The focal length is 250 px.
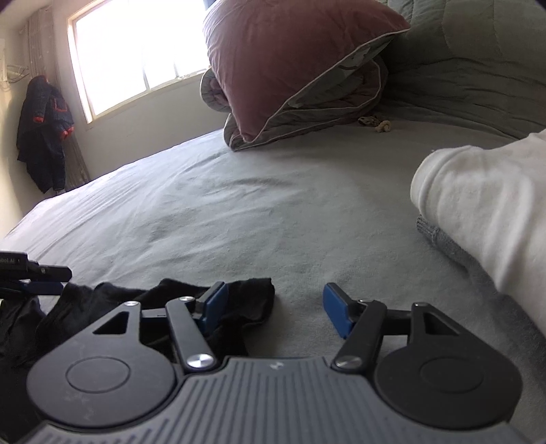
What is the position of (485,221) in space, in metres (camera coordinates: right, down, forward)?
(0.093, -0.003, 0.084)

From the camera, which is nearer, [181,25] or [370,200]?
[370,200]

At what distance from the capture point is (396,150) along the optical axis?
0.340 metres

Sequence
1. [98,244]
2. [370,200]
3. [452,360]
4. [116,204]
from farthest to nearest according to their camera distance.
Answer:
[116,204]
[98,244]
[370,200]
[452,360]

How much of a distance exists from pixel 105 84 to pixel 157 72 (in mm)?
561

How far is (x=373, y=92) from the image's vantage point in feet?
1.828

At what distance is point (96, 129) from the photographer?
1864 mm

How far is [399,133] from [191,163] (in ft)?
1.701

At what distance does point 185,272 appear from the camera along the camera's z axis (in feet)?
0.727

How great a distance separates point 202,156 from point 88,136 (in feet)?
6.913

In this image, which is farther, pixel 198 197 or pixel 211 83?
pixel 211 83

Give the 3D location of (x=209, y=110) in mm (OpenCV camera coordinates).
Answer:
(-572, -1019, 2013)

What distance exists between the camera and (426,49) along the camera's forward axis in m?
0.388

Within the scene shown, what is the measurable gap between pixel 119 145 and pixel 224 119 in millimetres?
1037

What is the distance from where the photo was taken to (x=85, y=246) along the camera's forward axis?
35.9 cm

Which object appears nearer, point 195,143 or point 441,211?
point 441,211

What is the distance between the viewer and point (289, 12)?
0.349 m

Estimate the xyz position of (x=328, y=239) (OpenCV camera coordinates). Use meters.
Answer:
(0.045, 0.010, 0.208)

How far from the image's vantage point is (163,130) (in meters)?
2.010

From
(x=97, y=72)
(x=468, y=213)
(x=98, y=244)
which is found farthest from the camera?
(x=97, y=72)

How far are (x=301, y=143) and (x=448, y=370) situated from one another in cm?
51.0

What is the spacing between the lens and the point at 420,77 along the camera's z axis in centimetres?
45.1

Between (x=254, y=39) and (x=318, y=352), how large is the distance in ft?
1.691
